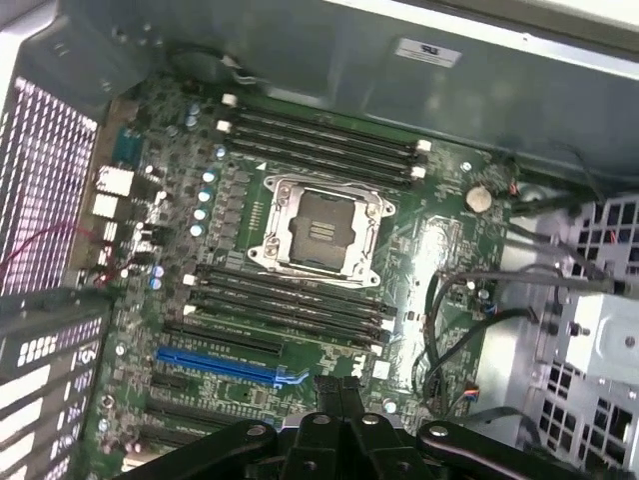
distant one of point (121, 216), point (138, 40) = Point (121, 216).
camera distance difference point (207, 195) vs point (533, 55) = 4.9 in.
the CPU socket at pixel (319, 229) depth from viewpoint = 12.0 in.
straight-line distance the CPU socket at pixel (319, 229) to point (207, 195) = 3.5 in.
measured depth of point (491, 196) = 12.3 in.
